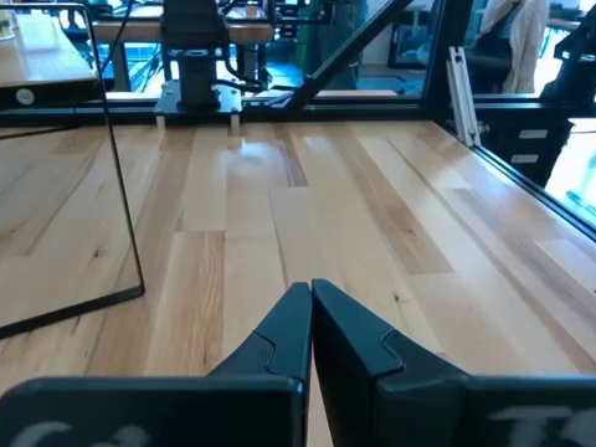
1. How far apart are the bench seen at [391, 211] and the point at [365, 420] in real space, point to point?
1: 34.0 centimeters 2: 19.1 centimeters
1
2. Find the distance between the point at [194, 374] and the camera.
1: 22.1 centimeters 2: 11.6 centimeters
1
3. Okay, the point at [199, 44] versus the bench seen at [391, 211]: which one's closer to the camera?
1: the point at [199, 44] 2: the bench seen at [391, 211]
2
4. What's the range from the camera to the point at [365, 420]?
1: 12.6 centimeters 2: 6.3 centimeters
2
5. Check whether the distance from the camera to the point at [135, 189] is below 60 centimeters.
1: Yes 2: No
1
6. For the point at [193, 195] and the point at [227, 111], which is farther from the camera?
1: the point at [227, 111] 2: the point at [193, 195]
1
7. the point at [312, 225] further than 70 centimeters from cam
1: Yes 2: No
2
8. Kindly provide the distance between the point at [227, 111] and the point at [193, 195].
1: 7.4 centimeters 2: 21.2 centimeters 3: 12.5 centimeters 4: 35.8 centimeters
2
